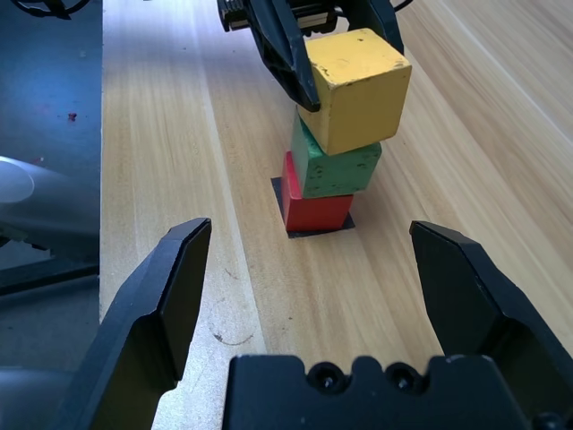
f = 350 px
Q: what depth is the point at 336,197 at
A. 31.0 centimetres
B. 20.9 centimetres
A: B. 20.9 centimetres
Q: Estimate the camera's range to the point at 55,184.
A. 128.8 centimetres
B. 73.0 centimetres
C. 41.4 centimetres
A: C. 41.4 centimetres
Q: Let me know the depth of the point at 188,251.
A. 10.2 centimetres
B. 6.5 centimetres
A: A. 10.2 centimetres
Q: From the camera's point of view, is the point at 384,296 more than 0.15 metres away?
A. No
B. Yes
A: B. Yes
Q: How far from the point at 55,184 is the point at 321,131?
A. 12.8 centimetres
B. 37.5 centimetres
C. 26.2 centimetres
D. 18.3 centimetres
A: B. 37.5 centimetres
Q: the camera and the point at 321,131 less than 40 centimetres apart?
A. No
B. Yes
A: B. Yes
